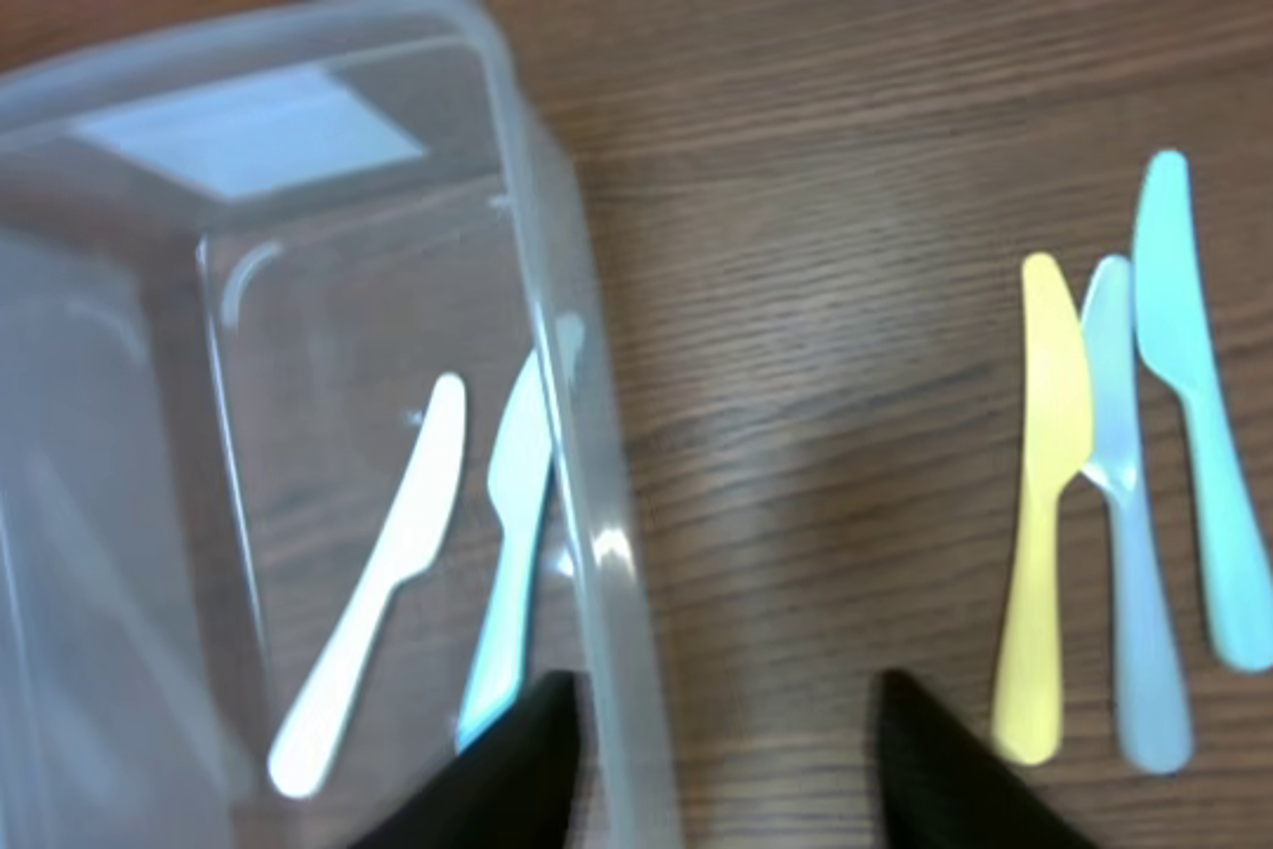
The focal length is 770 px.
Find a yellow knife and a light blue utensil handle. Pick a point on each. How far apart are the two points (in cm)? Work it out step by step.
Yellow knife: at (1062, 413), depth ~ 26.3 cm
Light blue utensil handle: at (1245, 611), depth ~ 25.3 cm
Gap in the image plane ~ 8.8 cm
Depth gap = 26.3 - 25.3 = 1.0 cm
Distance = sqrt(gap in the image plane**2 + depth gap**2) = sqrt(8.8**2 + 1.0**2) = 8.9 cm
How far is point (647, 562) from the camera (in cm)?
28.6
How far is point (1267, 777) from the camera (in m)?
0.26
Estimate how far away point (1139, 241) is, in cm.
25.8
